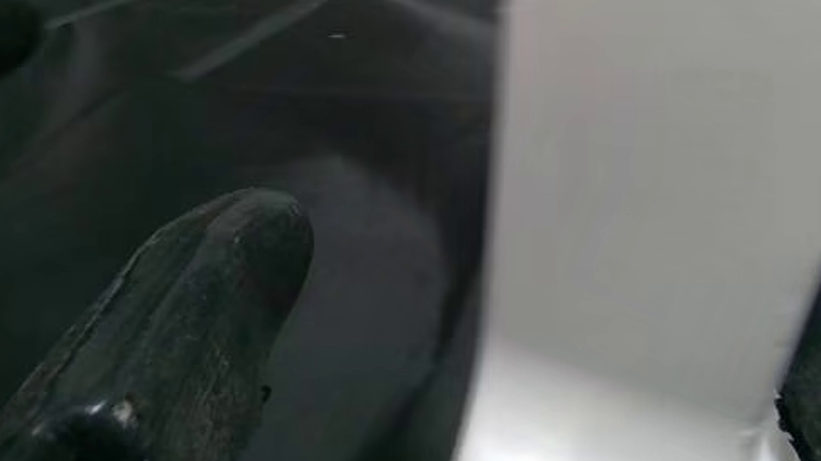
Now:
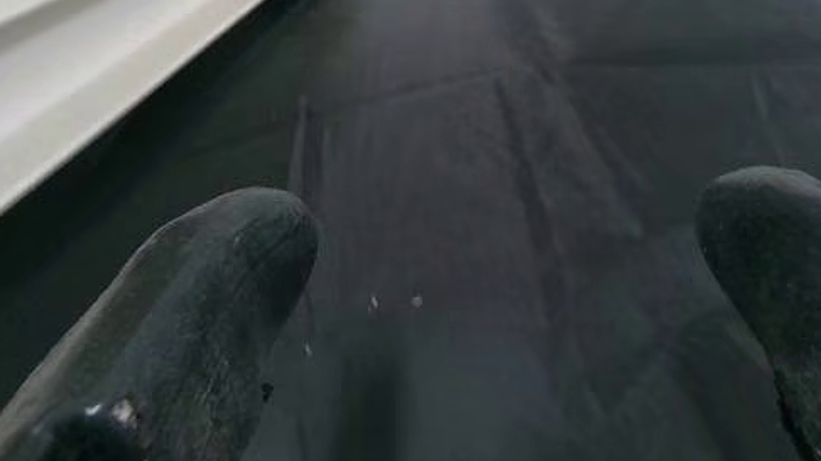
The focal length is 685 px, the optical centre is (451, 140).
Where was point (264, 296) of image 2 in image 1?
on the gripper
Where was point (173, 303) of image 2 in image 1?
on the gripper
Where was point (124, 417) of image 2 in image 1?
on the gripper
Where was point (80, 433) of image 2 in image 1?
on the gripper
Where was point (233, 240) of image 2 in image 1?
on the gripper
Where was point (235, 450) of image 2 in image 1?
on the gripper
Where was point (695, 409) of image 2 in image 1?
out of view
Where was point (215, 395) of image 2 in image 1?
on the gripper
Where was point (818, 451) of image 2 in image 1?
on the gripper
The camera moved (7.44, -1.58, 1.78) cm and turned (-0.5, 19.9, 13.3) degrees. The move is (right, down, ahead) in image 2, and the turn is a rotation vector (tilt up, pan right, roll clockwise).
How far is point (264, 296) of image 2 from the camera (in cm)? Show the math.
Match in image 1: it moves with the camera, so can't triangulate
Estimated depth ≈ 8.5 cm
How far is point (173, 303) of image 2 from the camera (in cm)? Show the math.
Match in image 1: it moves with the camera, so can't triangulate
Estimated depth ≈ 6.7 cm
